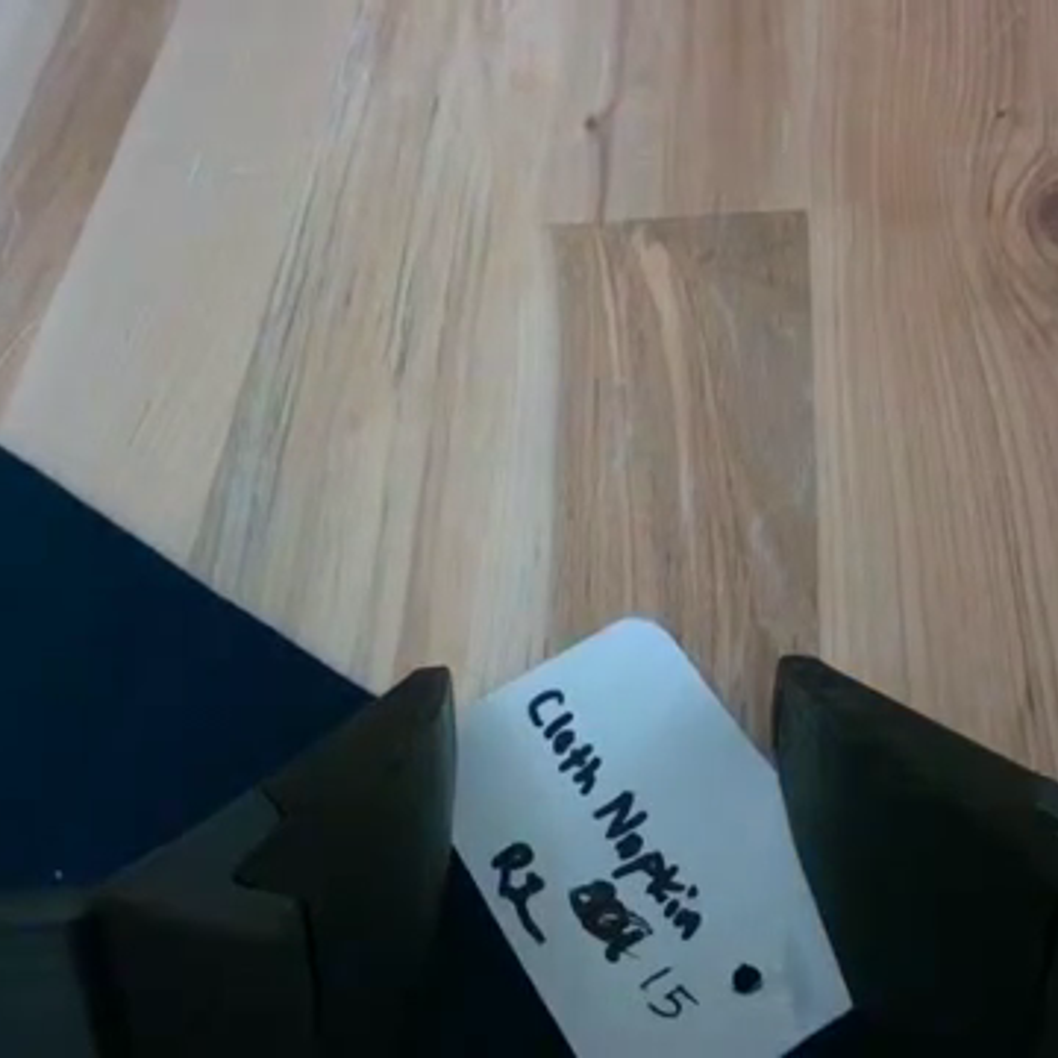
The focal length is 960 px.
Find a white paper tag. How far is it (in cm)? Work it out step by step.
Position in the image: (618, 809)
Edges: (511, 945), (777, 794)
Size in the image = sqrt((777 - 511)^2 + (945 - 794)^2) = 306 px
Physical size ≈ 3.3 cm
Depth = focal length * physical size / size in the image = 960 * 3.3 / 306 = 10.4 cm
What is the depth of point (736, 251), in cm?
14.8
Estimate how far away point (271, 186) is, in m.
0.178
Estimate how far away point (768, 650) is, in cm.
11.7
